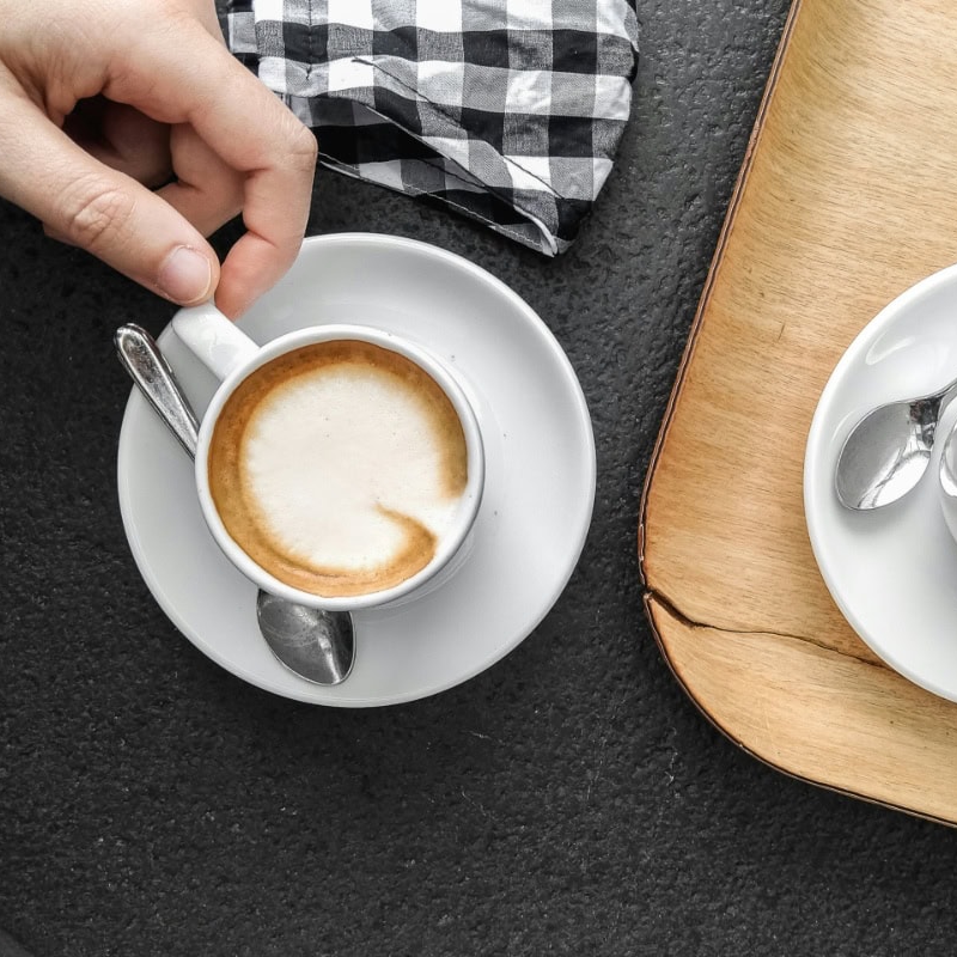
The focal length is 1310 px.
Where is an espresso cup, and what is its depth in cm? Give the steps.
Position in the image: (334, 459)
Edge pixels: (178, 314), (449, 571)
Size in pixels = √((449 − 178)² + (571 − 314)²) = 373 px
Actual size ≈ 10.0 cm
Depth = focal length × actual size ÷ size in pixels = 1310 × 10.0 ÷ 373 = 35.1 cm
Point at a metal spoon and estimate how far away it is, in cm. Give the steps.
Position in the image: (274, 616)
Edge pixels: (122, 329), (335, 682)
Size in pixels = √((335 − 122)² + (682 − 329)²) = 412 px
Actual size ≈ 11.6 cm
Depth = focal length × actual size ÷ size in pixels = 1310 × 11.6 ÷ 412 = 36.9 cm
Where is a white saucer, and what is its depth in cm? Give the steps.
Position in the image: (510, 497)
Edge pixels: (187, 634), (558, 346)
Size in pixels = √((558 − 187)² + (634 − 346)²) = 470 px
Actual size ≈ 13.3 cm
Depth = focal length × actual size ÷ size in pixels = 1310 × 13.3 ÷ 470 = 37.1 cm
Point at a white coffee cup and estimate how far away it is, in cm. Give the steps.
Position in the image: (250, 359)
Edge pixels: (181, 310), (453, 566)
Size in pixels = √((453 − 181)² + (566 − 310)²) = 374 px
Actual size ≈ 9.6 cm
Depth = focal length × actual size ÷ size in pixels = 1310 × 9.6 ÷ 374 = 33.6 cm
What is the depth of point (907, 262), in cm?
35.9
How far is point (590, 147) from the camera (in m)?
0.410
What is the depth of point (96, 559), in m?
0.422
